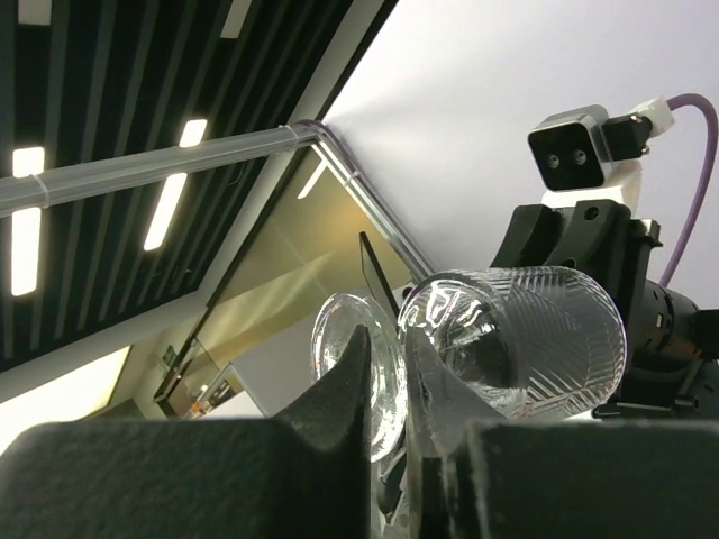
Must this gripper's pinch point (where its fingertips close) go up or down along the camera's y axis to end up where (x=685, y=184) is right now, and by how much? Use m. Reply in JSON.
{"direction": "up", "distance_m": 0.122}

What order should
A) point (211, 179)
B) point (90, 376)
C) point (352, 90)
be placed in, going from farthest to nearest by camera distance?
point (90, 376) > point (211, 179) > point (352, 90)

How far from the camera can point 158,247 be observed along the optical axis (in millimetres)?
3547

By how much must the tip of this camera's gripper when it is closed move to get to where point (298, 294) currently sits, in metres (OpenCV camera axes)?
(-0.495, 0.184, 3.814)

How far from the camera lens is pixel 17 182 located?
0.577m

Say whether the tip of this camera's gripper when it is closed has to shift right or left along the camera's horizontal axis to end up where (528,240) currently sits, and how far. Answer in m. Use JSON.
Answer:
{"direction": "right", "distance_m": 0.082}

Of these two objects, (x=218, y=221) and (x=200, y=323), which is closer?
(x=218, y=221)

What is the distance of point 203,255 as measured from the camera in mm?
4061

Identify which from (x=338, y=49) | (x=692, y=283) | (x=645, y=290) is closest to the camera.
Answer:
(x=645, y=290)

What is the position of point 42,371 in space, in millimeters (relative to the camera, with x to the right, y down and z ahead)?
(-2358, 760, 3773)

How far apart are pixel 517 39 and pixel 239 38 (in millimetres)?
1886

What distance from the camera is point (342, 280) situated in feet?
11.760

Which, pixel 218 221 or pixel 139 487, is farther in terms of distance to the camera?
pixel 218 221

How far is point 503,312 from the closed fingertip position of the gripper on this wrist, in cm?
4.5

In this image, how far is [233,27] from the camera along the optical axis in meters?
2.128

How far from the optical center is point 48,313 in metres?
3.401

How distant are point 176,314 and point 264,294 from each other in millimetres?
857

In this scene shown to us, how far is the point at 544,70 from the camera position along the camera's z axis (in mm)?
621

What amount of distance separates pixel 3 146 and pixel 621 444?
8.150ft

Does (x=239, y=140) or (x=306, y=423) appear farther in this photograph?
(x=239, y=140)

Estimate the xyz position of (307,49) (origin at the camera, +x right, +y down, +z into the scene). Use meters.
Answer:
(-0.265, -1.133, 2.539)

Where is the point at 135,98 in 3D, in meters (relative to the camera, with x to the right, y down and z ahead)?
(-0.963, -0.740, 2.172)

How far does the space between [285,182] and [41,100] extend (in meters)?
1.713

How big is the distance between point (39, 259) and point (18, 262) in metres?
0.150

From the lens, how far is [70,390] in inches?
166.91

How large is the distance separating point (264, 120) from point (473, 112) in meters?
2.350

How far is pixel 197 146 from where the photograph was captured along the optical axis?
2.439 feet
